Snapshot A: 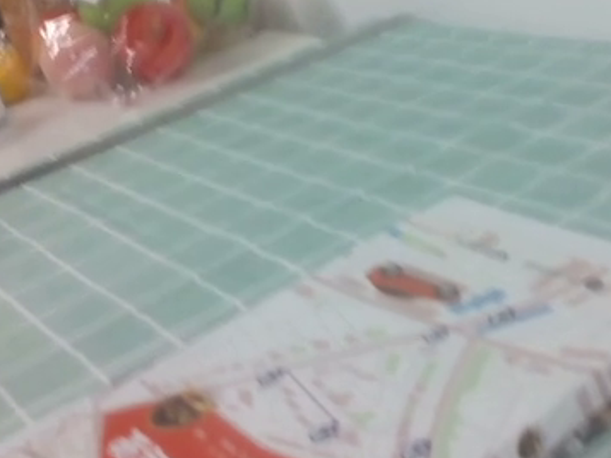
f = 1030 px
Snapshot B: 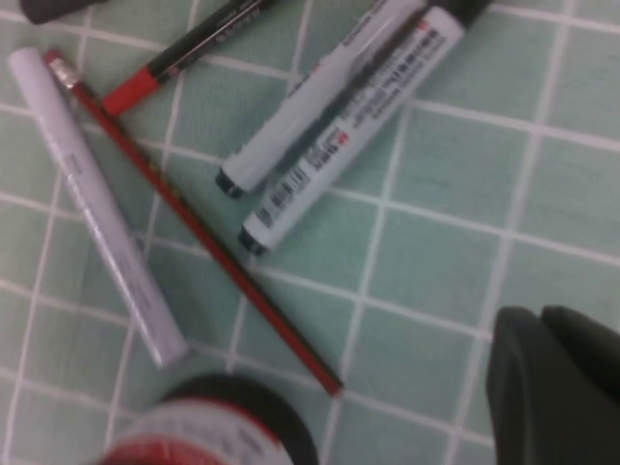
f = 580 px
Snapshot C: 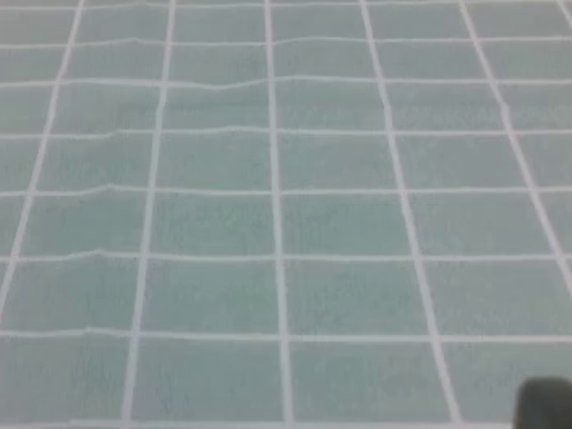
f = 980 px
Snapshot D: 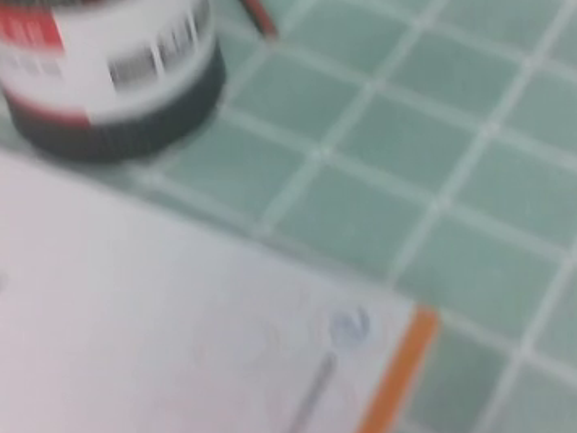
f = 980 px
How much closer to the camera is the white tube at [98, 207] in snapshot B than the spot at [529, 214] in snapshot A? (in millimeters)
290mm.
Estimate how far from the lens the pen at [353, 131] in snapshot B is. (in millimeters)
About 231mm.
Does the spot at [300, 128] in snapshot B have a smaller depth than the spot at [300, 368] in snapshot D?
Yes.
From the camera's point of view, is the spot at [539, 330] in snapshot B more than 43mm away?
Yes.
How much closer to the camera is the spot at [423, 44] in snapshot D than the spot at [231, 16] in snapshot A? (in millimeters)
616mm.
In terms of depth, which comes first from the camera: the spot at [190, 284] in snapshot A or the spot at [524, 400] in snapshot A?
The spot at [524, 400] in snapshot A.
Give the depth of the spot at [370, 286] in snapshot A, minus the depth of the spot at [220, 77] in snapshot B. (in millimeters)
230mm.
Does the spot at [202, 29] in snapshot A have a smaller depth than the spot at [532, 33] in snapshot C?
No.
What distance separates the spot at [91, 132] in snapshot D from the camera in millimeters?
About 341mm.
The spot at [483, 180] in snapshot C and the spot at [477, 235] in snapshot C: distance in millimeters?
About 34mm.
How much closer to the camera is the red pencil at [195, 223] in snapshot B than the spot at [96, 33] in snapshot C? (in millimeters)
233mm.
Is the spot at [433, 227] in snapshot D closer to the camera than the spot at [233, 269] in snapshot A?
Yes.
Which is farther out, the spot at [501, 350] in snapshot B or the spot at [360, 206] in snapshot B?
The spot at [360, 206] in snapshot B.
